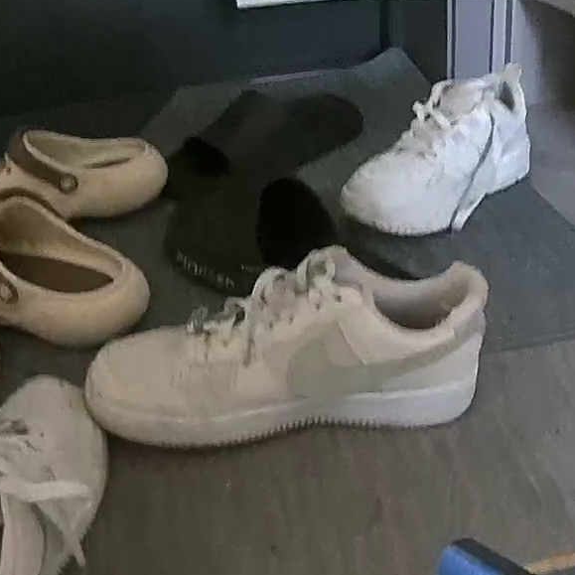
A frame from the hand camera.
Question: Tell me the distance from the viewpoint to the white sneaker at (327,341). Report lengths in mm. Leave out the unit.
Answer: 422

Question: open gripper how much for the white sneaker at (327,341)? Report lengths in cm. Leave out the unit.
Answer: 9.9

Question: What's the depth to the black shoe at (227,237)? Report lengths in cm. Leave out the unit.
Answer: 60.5

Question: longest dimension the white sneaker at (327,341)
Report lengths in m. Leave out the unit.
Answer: 0.250

